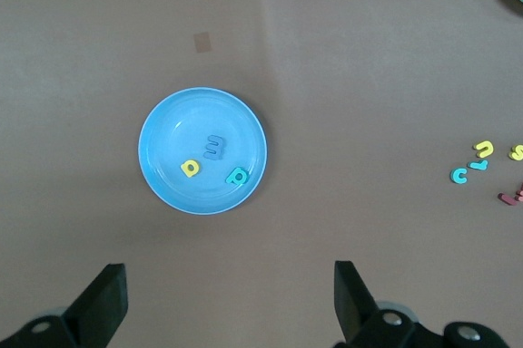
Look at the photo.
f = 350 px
Measure the width of the blue plate at pixel (x=202, y=141) from the image.
A) 443 mm
B) 296 mm
C) 198 mm
D) 132 mm
Answer: C)
Find the distance between the blue plate at pixel (x=202, y=141) and the camera.
A) 921 mm
B) 203 mm
C) 336 mm
D) 557 mm
Answer: D)
